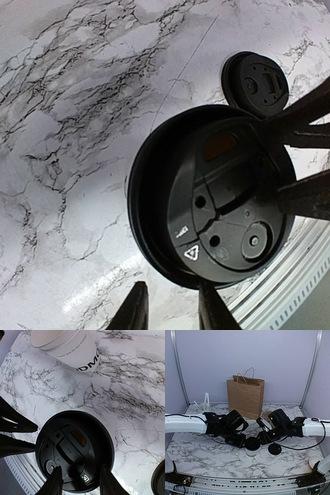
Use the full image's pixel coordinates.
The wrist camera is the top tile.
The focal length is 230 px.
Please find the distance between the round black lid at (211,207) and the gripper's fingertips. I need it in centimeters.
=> Around 4.1 cm.
